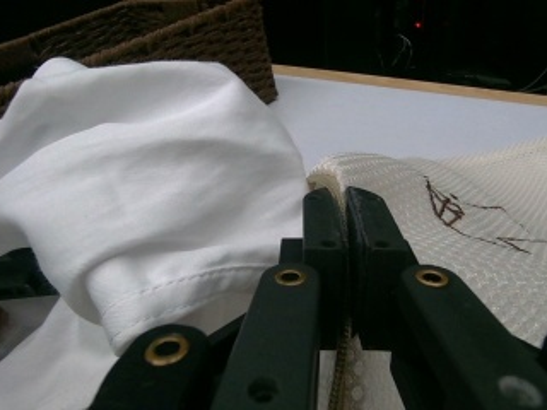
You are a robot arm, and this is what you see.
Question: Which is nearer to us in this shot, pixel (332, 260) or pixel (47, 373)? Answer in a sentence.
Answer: In the comparison between pixel (332, 260) and pixel (47, 373), the closer to the camera is pixel (332, 260).

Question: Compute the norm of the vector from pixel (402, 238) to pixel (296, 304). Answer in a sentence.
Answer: The distance from pixel (402, 238) to pixel (296, 304) is 0.031 m.

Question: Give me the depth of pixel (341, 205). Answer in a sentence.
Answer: Pixel (341, 205) lies at roughly 0.123 m from the camera.

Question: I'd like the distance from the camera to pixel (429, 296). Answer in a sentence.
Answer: The distance between the camera and pixel (429, 296) comes out to 0.063 m.

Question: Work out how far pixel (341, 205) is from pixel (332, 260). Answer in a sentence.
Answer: Going straight from pixel (341, 205) to pixel (332, 260) covers 0.047 m.

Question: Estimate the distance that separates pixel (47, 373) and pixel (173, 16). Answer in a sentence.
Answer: A straight line from pixel (47, 373) to pixel (173, 16) would be 0.454 m long.

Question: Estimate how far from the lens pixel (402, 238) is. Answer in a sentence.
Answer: The z-distance from the camera to pixel (402, 238) is 0.080 m.

